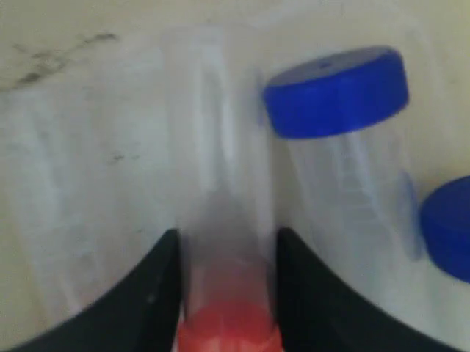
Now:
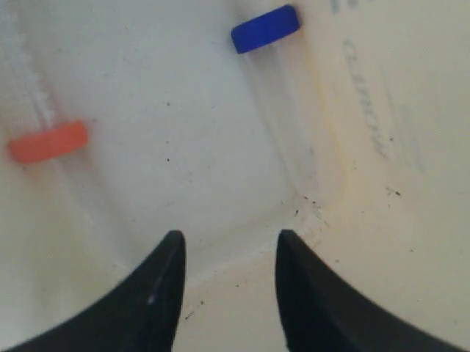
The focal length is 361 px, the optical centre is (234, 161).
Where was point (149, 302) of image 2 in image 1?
on the gripper
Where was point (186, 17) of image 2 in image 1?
[355, 169]
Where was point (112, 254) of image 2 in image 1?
out of view
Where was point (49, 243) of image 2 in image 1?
out of view
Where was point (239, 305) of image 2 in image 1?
out of view
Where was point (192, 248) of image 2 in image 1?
out of view
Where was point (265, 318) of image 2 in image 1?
out of view
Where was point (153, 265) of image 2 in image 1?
on the gripper
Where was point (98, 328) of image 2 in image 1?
on the gripper
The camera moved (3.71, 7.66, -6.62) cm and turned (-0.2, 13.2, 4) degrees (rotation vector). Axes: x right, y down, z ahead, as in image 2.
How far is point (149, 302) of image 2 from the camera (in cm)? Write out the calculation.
In image 1: it moves with the camera, so can't triangulate
Estimated depth ≈ 7.5 cm
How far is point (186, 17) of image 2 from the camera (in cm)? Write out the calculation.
In image 1: (355, 169)
Lens distortion: small
Corrected for the turn = (355, 169) rotated by (0.2, -13.2, -4) degrees = (268, 162)
Parallax in y = 162 − 17 = 145 px
Pixels from centre = 162 − 161 = 1 px
Depth = (focal length × move down − pixels from centre × move ahead) / parallax = (361 × 7.66 − 1 × (-6.62)) / 145 = (2765.26 − (-6.62)) / 145 = 2771.88 / 145 = 19.1 cm
